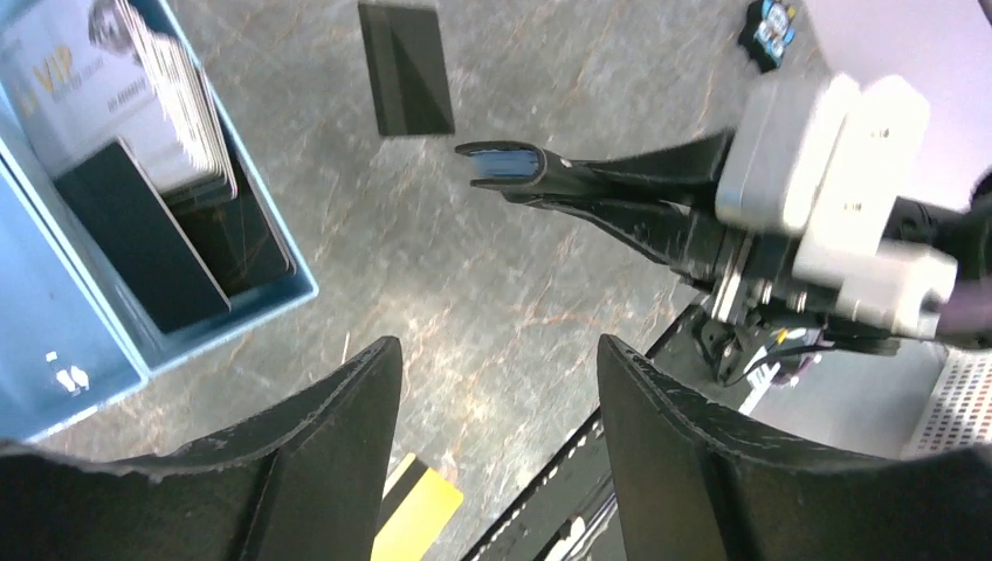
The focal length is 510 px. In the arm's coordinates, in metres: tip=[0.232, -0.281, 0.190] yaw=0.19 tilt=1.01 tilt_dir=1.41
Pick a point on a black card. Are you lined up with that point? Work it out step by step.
Black card: pixel (108, 193)
Spot straight below the gripper: (358, 324)
Error right in the picture ~ -0.119 m
Error up in the picture ~ 0.061 m
Picture right, in the arm's axes = (cos(yaw), sin(yaw)) = (cos(0.19), sin(0.19)) = (0.982, 0.189)
Picture up, in the arm's axes = (-sin(yaw), cos(yaw)) = (-0.189, 0.982)
Move = error right * picture right + error up * picture up = -0.119 * (0.982, 0.189) + 0.061 * (-0.189, 0.982) = (-0.128, 0.037) m
Goal = tip + move = (0.232, -0.281) + (-0.128, 0.037) = (0.104, -0.244) m
Length of the move = sqrt((-0.128)**2 + 0.037**2) = 0.133 m
Lined up (within 0.02 m)? 0.133 >= 0.02, so no
